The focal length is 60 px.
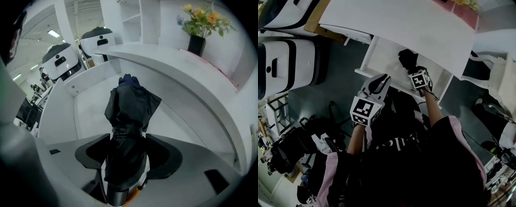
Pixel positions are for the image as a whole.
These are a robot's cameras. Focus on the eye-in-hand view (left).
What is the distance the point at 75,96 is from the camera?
0.858 feet

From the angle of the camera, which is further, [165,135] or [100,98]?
[100,98]

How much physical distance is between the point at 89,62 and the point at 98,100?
0.650 metres

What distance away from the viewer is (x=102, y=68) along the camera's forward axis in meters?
0.252

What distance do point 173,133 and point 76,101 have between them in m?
0.407

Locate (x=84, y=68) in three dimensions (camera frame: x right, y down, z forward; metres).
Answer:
(-0.717, -0.570, 0.771)

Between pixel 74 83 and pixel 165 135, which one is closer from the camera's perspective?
pixel 165 135

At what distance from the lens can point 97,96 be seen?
0.806 ft

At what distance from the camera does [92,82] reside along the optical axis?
0.269m

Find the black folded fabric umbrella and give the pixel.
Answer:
(131, 102)

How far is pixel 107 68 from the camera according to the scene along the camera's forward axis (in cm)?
26.4

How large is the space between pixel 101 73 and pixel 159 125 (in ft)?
1.057

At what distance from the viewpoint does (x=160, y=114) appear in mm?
173

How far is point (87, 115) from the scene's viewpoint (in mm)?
202

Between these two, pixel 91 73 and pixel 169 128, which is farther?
pixel 91 73

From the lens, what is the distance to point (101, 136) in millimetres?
83

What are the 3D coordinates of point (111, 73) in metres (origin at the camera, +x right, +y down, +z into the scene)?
(-0.087, -0.157, 0.292)

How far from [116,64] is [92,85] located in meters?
0.163
